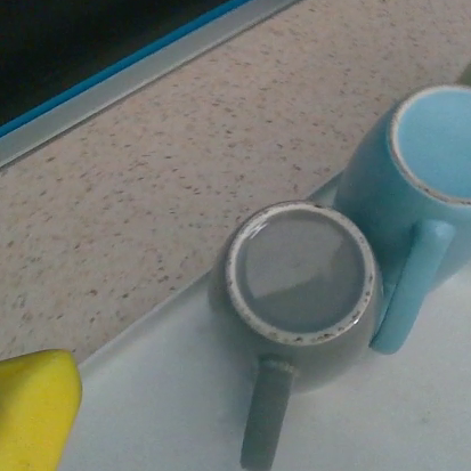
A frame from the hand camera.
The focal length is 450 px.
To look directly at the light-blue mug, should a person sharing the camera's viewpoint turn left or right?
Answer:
right
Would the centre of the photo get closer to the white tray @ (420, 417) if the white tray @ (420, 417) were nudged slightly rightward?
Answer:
no
